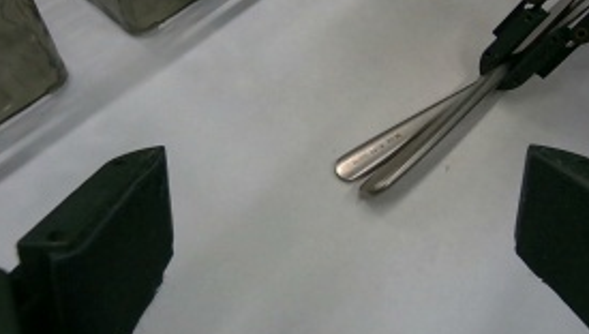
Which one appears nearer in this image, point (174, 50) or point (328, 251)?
point (328, 251)

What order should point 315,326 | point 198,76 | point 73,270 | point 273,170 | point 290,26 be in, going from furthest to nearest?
point 290,26 → point 198,76 → point 273,170 → point 315,326 → point 73,270

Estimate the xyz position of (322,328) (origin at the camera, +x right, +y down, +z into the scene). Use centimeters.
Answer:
(1.1, 6.3, 18.7)

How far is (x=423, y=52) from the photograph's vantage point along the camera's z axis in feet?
0.849

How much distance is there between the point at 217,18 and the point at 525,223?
8.17 inches

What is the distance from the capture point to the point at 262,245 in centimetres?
20.0

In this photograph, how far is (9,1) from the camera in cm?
17.4

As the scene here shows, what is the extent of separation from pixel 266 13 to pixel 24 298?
8.73 inches

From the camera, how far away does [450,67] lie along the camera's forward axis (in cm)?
25.6

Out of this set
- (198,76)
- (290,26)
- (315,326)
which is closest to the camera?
(315,326)

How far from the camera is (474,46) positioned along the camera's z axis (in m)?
0.265

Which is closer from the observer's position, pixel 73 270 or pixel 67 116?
pixel 73 270

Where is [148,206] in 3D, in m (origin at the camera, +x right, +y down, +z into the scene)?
(-0.027, 0.007, 0.088)

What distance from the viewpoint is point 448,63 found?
0.257 meters

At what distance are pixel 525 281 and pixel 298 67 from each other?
0.490ft

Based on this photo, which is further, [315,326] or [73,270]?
[315,326]

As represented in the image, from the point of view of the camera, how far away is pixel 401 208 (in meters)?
0.213

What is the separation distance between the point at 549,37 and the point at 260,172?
158 mm

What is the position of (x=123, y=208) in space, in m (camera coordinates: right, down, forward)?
(-0.028, 0.007, 0.078)

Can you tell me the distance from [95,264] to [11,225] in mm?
151

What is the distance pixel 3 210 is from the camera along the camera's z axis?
0.642ft

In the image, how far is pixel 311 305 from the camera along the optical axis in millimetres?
190

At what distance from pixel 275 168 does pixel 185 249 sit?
0.176 feet
